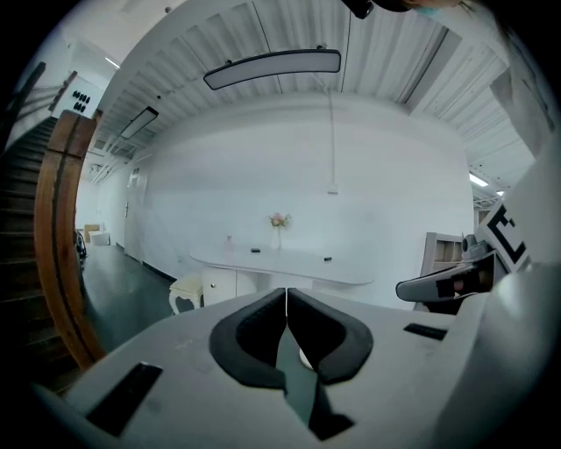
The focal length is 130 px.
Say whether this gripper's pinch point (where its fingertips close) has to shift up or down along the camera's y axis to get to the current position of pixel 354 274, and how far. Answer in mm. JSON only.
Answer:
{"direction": "down", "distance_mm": 214}

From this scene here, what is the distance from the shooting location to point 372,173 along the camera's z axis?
1015 mm

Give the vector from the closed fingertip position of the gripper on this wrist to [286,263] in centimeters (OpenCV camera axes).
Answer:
(1.2, 17.7, 65.0)

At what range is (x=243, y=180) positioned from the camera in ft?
4.147

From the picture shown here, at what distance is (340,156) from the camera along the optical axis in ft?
3.533

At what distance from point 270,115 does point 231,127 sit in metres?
0.484

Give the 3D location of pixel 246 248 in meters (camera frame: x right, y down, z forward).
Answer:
(-0.289, 0.195, 1.032)

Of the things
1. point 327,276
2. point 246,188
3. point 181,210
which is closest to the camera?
point 327,276

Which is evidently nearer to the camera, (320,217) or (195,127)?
(320,217)

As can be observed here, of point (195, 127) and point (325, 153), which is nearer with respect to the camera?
point (325, 153)

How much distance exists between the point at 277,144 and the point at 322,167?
0.503 metres

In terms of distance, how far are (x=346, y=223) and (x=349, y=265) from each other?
0.400 m

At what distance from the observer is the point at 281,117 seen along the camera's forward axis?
119.8 cm

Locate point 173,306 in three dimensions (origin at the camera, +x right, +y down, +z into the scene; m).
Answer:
(-0.911, 0.684, 0.808)

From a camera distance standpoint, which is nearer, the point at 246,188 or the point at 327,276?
the point at 327,276

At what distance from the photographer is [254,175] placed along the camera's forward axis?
124.0cm

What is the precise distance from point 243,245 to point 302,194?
0.690m

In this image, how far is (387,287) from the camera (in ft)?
3.145

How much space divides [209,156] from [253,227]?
3.460 feet

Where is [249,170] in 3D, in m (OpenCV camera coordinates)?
(-0.334, -0.541, 1.253)

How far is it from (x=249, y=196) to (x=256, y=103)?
1221 mm

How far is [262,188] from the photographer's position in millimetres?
1220

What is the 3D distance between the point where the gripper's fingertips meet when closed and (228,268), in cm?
70.0

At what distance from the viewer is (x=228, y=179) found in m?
1.301

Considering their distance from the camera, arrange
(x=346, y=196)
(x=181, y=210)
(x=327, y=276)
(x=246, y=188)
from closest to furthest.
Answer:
(x=327, y=276) → (x=346, y=196) → (x=246, y=188) → (x=181, y=210)

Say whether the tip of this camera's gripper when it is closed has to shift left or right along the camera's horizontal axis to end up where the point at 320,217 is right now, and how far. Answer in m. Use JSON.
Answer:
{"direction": "right", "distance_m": 0.314}

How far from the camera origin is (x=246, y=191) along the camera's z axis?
1254 mm
